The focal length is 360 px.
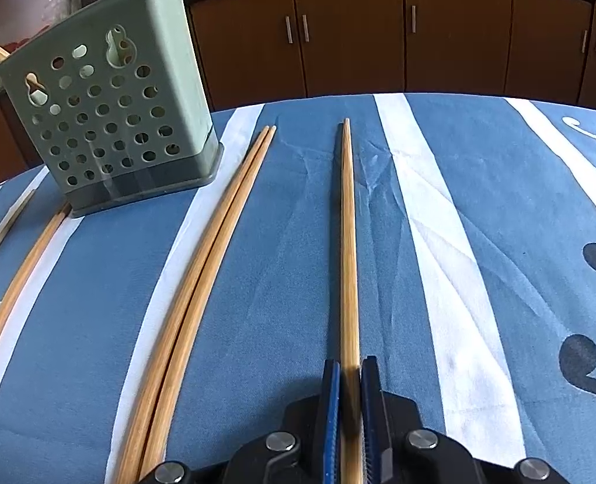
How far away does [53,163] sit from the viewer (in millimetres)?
218

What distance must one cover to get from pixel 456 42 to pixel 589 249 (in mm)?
1266

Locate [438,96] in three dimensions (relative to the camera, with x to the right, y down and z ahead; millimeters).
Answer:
(124, -139, 299)

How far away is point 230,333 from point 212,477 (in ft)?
0.271

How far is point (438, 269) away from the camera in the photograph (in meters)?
0.153

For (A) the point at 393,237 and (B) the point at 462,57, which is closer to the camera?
(A) the point at 393,237

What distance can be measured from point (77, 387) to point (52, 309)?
0.221ft

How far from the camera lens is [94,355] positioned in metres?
0.151

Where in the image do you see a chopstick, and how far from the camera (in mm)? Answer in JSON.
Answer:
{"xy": [347, 264], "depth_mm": 160}

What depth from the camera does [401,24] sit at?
1.076 m

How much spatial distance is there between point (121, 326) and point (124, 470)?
74 millimetres

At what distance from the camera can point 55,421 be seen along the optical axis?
127mm

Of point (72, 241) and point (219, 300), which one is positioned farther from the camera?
point (72, 241)

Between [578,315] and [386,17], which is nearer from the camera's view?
[578,315]

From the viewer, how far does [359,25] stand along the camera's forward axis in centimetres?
109.8

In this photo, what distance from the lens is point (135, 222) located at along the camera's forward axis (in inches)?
8.85

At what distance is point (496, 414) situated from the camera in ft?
0.330

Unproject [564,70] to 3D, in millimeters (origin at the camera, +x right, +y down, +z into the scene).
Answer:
(1039, -752, 1052)
